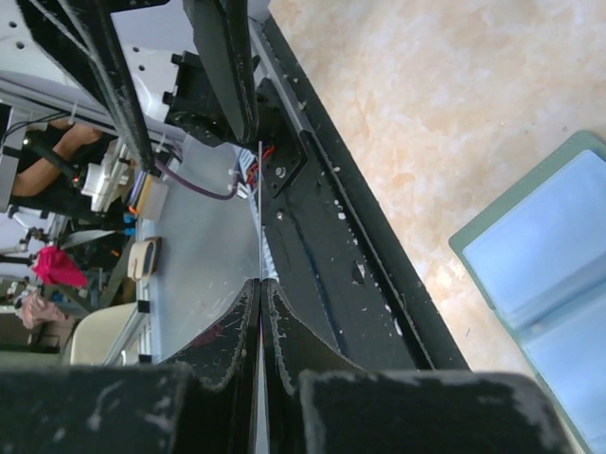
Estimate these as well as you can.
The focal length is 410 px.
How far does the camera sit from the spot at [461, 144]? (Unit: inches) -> Roughly 12.4in.
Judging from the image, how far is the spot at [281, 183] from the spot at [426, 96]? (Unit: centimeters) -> approx 20.0cm
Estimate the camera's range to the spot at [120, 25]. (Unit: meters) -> Around 0.669m.
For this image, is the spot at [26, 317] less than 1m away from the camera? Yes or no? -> no
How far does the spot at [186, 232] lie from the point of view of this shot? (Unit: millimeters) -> Roughly 723mm.
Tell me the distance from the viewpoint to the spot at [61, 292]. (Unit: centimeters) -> The depth is 296.2cm.
